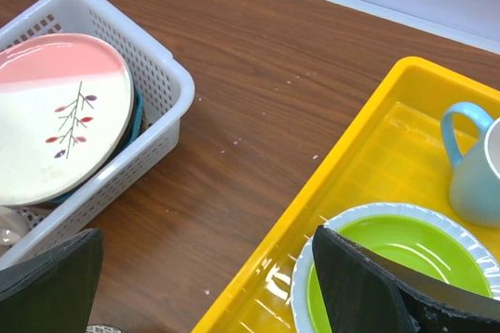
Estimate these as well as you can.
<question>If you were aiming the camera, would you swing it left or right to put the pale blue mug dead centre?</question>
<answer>Right</answer>
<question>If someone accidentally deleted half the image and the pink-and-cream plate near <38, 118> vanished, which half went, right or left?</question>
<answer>Left</answer>
